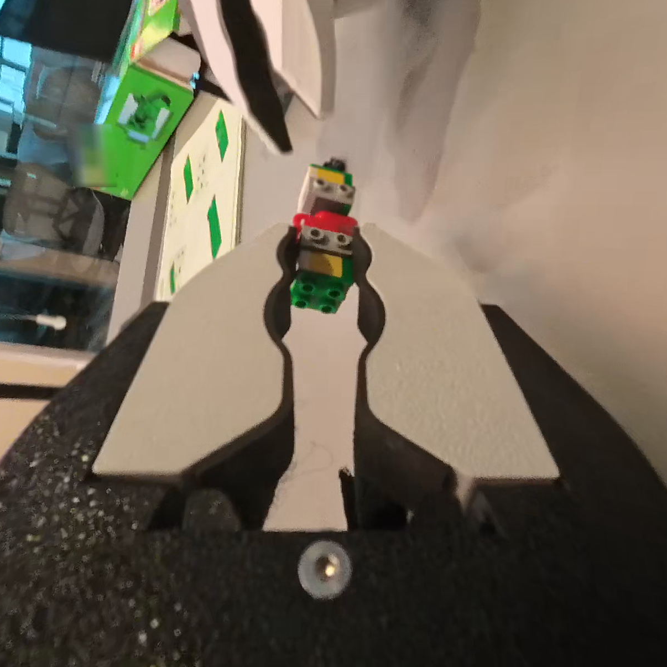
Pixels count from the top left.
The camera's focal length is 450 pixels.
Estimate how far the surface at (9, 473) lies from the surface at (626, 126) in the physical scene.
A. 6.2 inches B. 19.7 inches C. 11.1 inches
A. 6.2 inches
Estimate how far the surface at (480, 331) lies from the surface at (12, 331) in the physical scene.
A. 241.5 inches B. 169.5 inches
B. 169.5 inches
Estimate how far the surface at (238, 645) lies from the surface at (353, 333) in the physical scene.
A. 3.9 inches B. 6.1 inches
B. 6.1 inches
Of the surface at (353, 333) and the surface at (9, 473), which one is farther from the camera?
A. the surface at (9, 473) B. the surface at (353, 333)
B. the surface at (353, 333)
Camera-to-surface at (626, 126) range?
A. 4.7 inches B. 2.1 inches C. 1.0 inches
A. 4.7 inches
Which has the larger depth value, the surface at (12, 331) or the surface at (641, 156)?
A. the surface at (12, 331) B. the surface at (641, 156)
A. the surface at (12, 331)
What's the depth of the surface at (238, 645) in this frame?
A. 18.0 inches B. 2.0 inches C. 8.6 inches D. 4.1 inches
B. 2.0 inches
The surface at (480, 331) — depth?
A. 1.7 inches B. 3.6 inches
B. 3.6 inches
